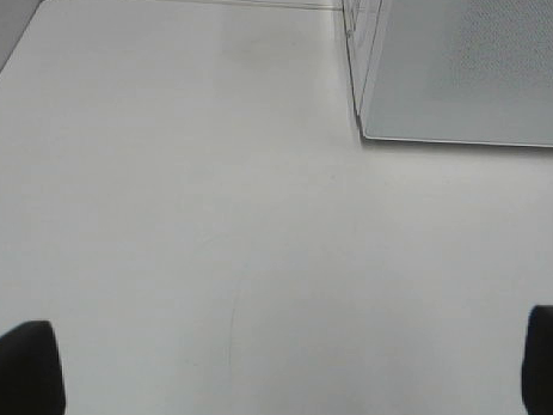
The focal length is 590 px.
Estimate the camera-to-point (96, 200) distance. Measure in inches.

Around 18.2in.

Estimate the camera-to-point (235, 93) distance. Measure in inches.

Around 22.0in.

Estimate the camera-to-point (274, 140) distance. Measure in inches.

Around 20.4in.

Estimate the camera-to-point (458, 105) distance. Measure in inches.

Around 18.8in.

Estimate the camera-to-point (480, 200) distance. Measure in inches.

Around 18.9in.

